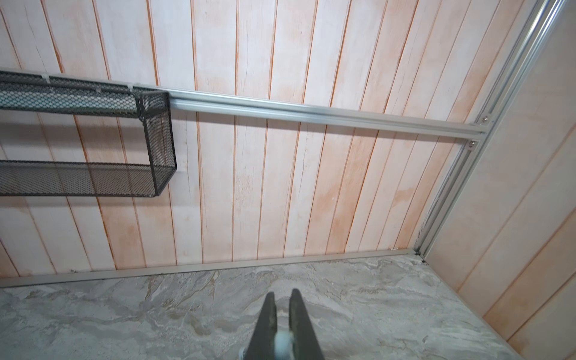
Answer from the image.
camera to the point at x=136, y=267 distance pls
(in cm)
50.0 centimeters
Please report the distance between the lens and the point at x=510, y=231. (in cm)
47.4 centimeters
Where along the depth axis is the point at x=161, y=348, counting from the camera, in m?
0.349 meters
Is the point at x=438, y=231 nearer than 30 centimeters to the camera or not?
No
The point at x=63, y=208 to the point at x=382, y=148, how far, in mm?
718 millimeters
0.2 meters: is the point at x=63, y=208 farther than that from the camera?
Yes
